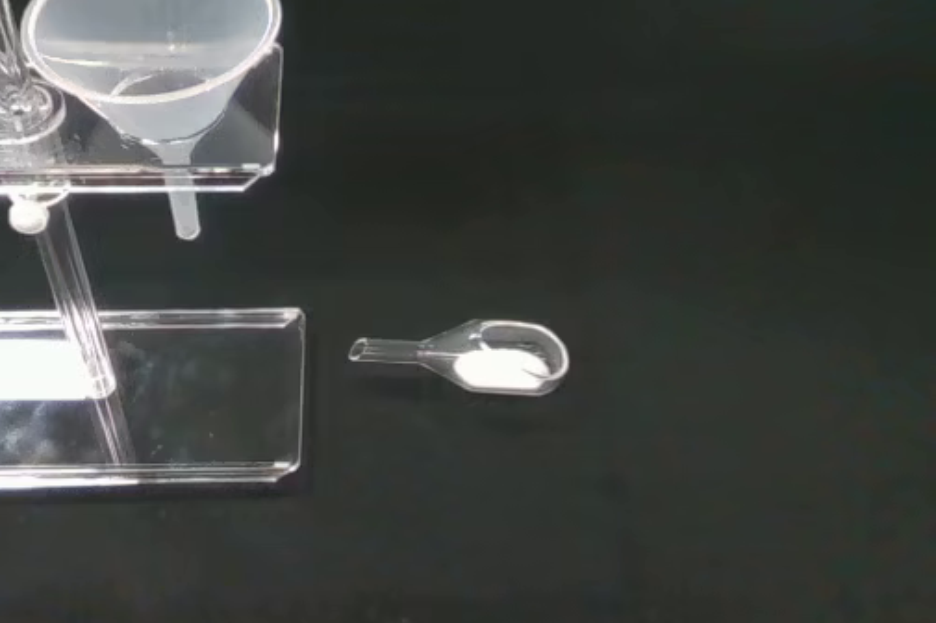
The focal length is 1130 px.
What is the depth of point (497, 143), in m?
0.678
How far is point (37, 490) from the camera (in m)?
0.516
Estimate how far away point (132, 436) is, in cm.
53.4
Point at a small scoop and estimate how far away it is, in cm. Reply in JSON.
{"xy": [484, 356], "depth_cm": 55.6}
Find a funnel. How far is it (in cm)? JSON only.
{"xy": [151, 32], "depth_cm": 43.4}
